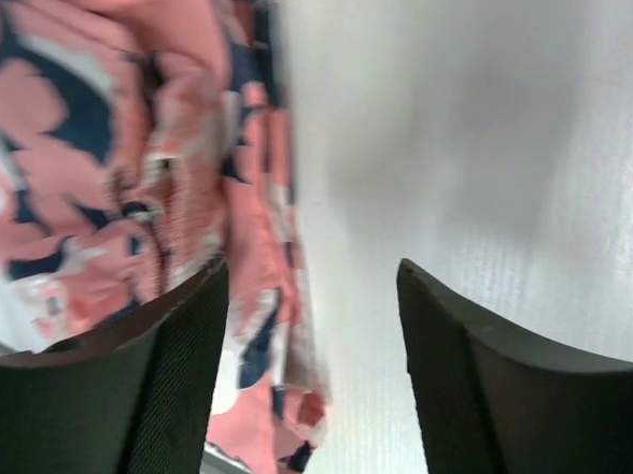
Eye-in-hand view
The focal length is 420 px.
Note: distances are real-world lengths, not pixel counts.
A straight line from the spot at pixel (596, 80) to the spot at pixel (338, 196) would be 10.8 cm long.
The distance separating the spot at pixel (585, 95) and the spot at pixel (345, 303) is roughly 13.7 cm.
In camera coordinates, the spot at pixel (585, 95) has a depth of 14.2 cm.
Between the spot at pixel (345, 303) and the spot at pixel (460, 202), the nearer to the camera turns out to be the spot at pixel (460, 202).
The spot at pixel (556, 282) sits 16.9 cm from the camera.
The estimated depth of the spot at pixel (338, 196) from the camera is 20.1 cm.
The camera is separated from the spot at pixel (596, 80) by 13.9 cm.
